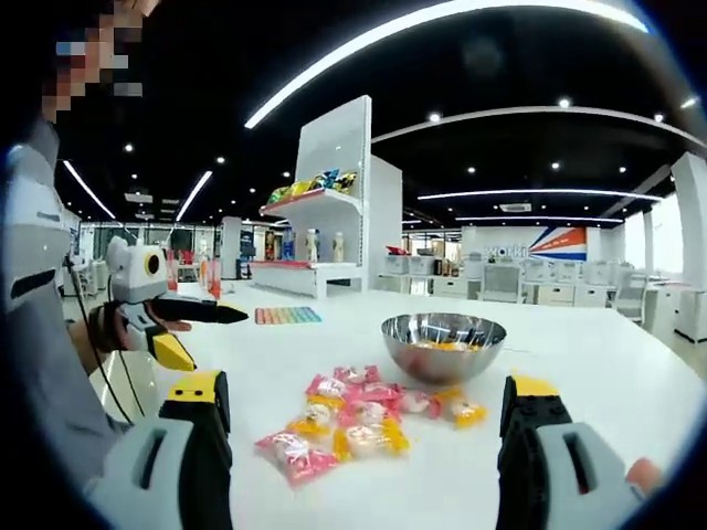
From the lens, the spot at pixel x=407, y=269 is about 2.89 meters away.
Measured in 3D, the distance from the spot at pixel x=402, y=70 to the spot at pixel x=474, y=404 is 2.72 meters.
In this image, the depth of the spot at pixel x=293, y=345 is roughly 0.48 meters.
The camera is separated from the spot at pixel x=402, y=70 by 1.77 meters.
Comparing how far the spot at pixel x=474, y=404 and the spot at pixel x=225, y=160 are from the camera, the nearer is the spot at pixel x=474, y=404.
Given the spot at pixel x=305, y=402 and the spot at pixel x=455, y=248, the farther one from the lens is the spot at pixel x=455, y=248.
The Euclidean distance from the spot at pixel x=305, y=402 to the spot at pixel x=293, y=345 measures 0.23 meters.
